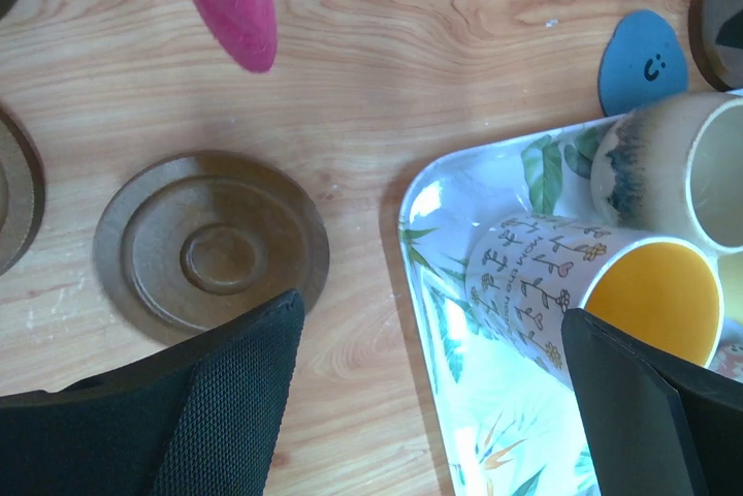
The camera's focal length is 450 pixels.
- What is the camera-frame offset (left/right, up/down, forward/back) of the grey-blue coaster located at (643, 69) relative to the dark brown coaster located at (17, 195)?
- right 34.5 cm, up 10.7 cm and forward 12.0 cm
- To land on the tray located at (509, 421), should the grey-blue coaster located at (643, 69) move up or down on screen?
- down
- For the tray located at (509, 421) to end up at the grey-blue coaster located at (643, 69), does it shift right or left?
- right
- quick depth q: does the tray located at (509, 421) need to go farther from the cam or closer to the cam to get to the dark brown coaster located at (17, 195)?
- closer
